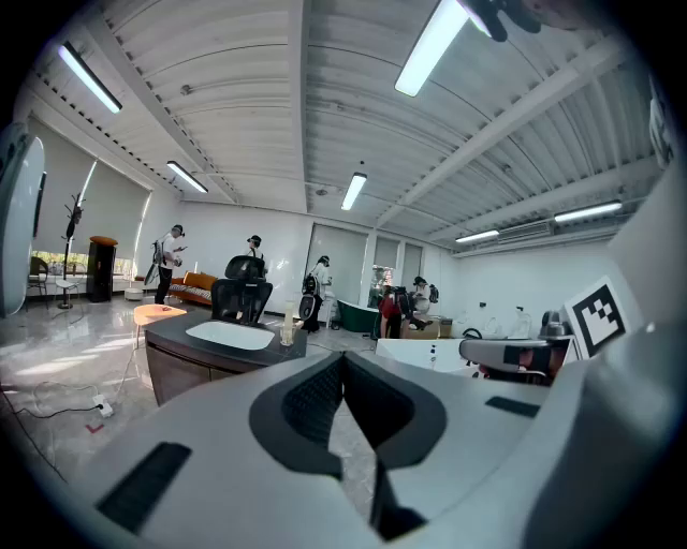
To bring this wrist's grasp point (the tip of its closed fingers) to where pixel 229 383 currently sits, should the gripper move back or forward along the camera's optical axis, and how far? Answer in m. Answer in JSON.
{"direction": "back", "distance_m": 0.053}

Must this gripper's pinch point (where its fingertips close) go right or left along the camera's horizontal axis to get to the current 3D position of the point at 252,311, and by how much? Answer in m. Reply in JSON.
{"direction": "left", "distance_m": 0.765}

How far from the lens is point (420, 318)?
2823mm

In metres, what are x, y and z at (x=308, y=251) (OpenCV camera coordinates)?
(-0.913, -0.594, 4.124)

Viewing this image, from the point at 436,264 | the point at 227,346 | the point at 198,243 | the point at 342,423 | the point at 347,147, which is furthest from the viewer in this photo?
the point at 436,264

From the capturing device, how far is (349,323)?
3.652 metres

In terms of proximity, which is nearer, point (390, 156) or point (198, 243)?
point (390, 156)

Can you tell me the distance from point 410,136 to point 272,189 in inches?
115.67

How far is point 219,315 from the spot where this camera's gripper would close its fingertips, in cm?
120.9

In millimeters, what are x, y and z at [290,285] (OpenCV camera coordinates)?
(-1351, 293, 3975)

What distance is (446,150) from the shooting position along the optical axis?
1.563 metres

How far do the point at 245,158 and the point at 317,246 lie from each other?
2.610 metres

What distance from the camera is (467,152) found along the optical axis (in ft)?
4.440

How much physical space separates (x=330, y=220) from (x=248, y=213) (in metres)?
2.194

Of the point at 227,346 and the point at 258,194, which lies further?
the point at 258,194

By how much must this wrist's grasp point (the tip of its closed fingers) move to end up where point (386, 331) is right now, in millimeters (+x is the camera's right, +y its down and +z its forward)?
(646, 824, 2222)

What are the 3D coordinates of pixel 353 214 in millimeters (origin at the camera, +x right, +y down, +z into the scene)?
(265, -1591, 4177)

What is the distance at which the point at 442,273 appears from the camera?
4.720 meters

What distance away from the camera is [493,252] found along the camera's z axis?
11.592 feet

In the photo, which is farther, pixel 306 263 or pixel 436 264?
pixel 436 264

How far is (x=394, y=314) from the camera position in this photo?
228.8 centimetres

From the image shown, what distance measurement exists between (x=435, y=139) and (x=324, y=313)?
3.722 metres

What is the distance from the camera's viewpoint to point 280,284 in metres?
3.904

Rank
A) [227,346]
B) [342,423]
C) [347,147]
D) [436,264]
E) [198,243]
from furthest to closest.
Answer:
1. [436,264]
2. [198,243]
3. [347,147]
4. [342,423]
5. [227,346]

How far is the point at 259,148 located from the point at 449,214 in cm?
388.6

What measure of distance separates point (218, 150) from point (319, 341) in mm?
3749

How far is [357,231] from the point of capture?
4453 mm
